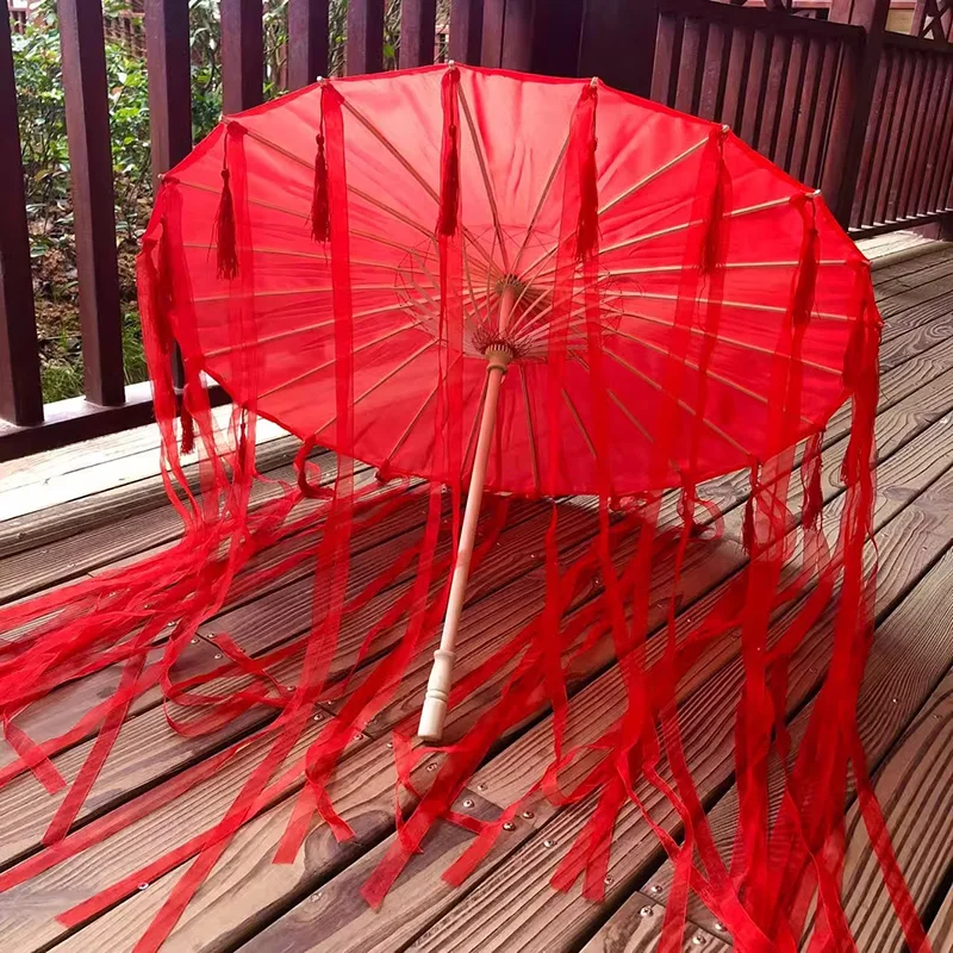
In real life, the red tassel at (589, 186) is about 0.18 m long.
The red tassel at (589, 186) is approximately 0.02 m in width.
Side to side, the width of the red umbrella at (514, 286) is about 0.84 m.
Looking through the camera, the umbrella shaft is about 1.82 m away.
